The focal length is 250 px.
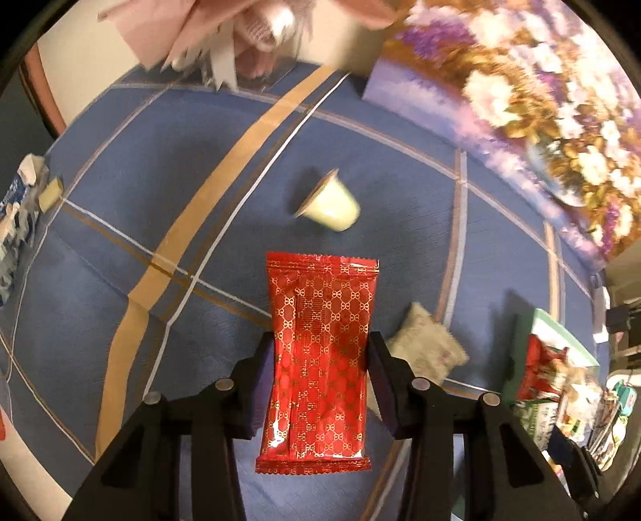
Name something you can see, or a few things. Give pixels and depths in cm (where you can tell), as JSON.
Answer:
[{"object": "blue-white wrapper", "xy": [16, 209]}, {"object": "pale cup-shaped jelly", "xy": [331, 202], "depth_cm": 17.1}, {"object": "red patterned snack packet", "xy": [319, 353], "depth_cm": 11.2}]

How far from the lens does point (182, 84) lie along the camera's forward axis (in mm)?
244

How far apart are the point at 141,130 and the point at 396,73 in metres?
0.33

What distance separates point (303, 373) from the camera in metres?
0.11

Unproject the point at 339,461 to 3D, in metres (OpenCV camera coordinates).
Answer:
(0.010, 0.092, 0.096)

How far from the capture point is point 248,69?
0.741ft

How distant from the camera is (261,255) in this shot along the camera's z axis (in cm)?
18.3

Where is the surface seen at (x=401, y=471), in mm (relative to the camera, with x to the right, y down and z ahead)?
(67, 160, 145)

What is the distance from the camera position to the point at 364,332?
0.12m

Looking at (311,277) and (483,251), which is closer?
(311,277)

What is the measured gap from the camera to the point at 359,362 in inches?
4.41

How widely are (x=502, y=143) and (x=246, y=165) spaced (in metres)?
0.33

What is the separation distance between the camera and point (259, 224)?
0.19 metres

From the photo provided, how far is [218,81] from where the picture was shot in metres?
0.20

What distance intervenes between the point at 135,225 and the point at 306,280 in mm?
173

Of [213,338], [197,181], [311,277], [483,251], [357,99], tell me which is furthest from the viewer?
[357,99]

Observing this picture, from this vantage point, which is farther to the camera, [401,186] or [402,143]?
[402,143]

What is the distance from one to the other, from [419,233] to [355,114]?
0.569ft
